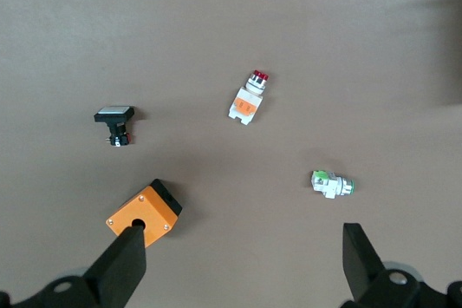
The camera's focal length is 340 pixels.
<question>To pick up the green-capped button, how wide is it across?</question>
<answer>~3.8cm.</answer>
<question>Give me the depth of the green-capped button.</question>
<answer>~52.1cm.</answer>
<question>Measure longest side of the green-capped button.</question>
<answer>~7.0cm.</answer>
